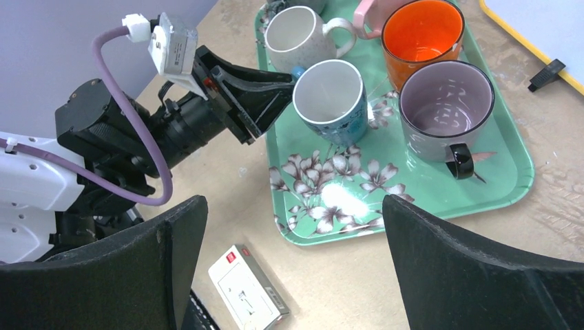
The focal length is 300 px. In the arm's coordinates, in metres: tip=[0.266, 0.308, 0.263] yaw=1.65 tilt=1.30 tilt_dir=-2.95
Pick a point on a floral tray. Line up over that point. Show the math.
Floral tray: at (331, 181)
Spot straight below the gripper: (372, 253)
Offset right in the image ≈ -0.045 m
Offset up in the image ≈ 0.096 m
Image right, in the arm's axes = (cos(yaw), sin(yaw)) = (cos(1.65), sin(1.65)) = (-0.079, 0.997)
Image up, in the arm's axes = (-sin(yaw), cos(yaw)) = (-0.997, -0.079)
Move = offset right × image right + offset up × image up = -0.045 × (-0.079, 0.997) + 0.096 × (-0.997, -0.079) = (-0.092, -0.052) m
Goal = tip + move = (0.266, 0.308) + (-0.092, -0.052) = (0.174, 0.256) m
Length of the move = √((-0.092)² + (-0.052)²) = 0.106 m
Lined up before moving (within 0.02 m)? 0.106 ≥ 0.02, so no
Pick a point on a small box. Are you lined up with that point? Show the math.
Small box: at (252, 299)
Spot straight below the gripper: (372, 253)
Offset right in the image ≈ -0.146 m
Offset up in the image ≈ -0.052 m
Image right, in the arm's axes = (cos(yaw), sin(yaw)) = (cos(1.65), sin(1.65)) = (-0.079, 0.997)
Image up, in the arm's axes = (-sin(yaw), cos(yaw)) = (-0.997, -0.079)
Move = offset right × image right + offset up × image up = -0.146 × (-0.079, 0.997) + (-0.052) × (-0.997, -0.079) = (0.063, -0.141) m
Goal = tip + move = (0.266, 0.308) + (0.063, -0.141) = (0.329, 0.167) m
Length of the move = √(0.063² + (-0.141)²) = 0.154 m
Lined up (within 0.02 m)? 0.154 ≥ 0.02, so no
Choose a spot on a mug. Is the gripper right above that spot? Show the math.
Mug: at (447, 96)
Spot straight below the gripper: (372, 253)
Offset right in the image ≈ 0.111 m
Offset up in the image ≈ 0.173 m
Image right, in the arm's axes = (cos(yaw), sin(yaw)) = (cos(1.65), sin(1.65)) = (-0.079, 0.997)
Image up, in the arm's axes = (-sin(yaw), cos(yaw)) = (-0.997, -0.079)
Move = offset right × image right + offset up × image up = 0.111 × (-0.079, 0.997) + 0.173 × (-0.997, -0.079) = (-0.181, 0.097) m
Goal = tip + move = (0.266, 0.308) + (-0.181, 0.097) = (0.085, 0.405) m
Length of the move = √((-0.181)² + 0.097²) = 0.205 m
Lined up (within 0.02 m)? 0.205 ≥ 0.02, so no
